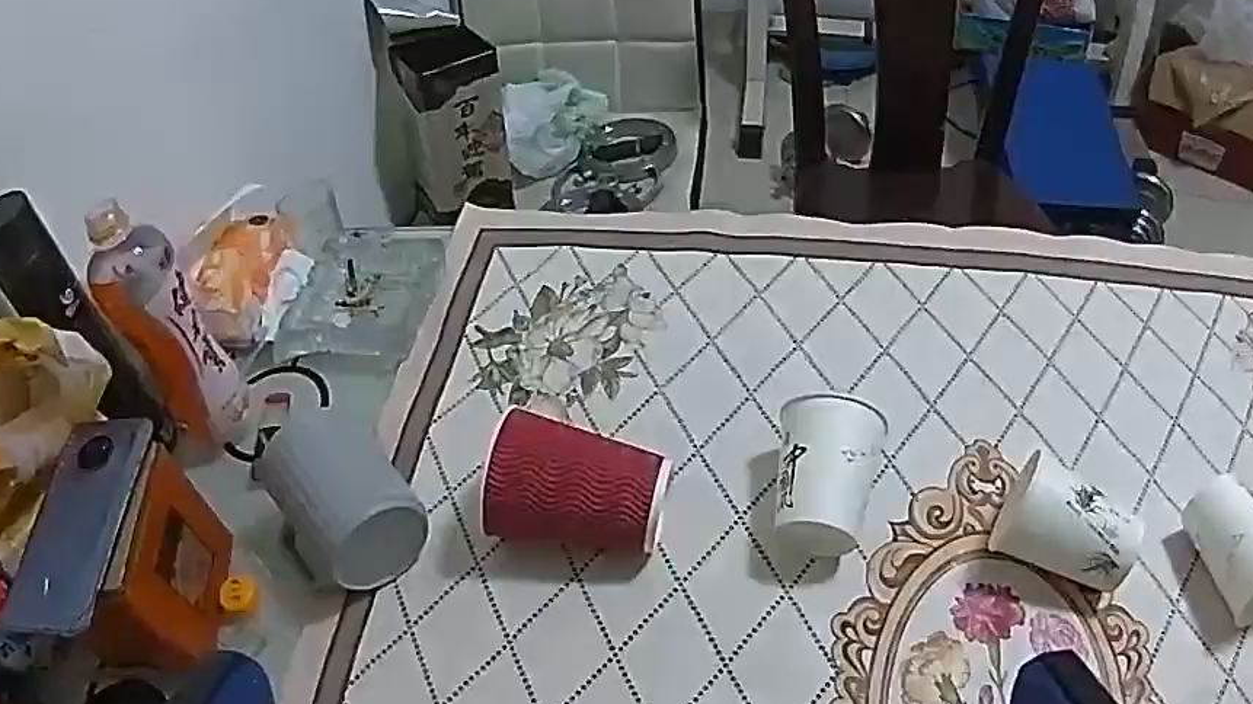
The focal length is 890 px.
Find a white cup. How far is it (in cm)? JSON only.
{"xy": [836, 435], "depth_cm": 55.8}
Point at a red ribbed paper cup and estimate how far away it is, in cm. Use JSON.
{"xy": [569, 488], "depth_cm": 54.3}
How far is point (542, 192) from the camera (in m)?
1.34
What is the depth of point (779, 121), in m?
2.16
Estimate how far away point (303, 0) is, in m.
0.94
